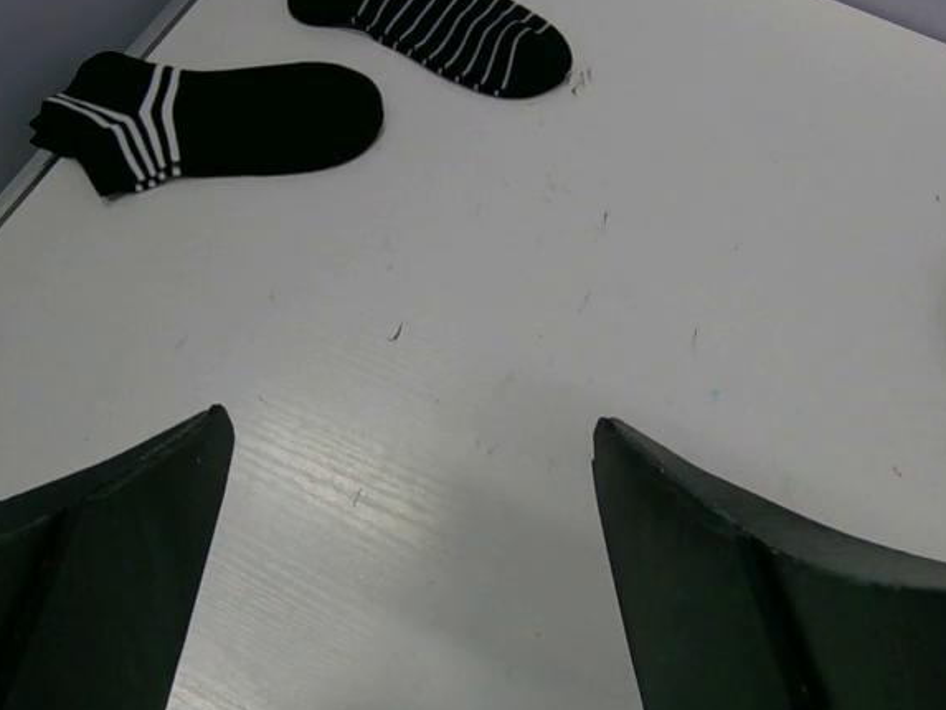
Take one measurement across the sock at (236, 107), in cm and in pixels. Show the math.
Physical size: about 19.5 cm
Edge pixels: (37, 132), (376, 90)
Size in the image = sqrt((376 - 37)^2 + (132 - 90)^2) = 342 px
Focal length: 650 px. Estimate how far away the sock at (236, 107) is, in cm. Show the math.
Distance = focal length * physical size / size in the image = 650 * 19.5 / 342 = 37.1 cm
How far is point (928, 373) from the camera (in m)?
0.36
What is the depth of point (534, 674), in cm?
29.0
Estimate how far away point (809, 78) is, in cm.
43.8
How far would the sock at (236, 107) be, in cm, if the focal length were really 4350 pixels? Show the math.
Distance = focal length * physical size / size in the image = 4350 * 19.5 / 342 = 248.0 cm
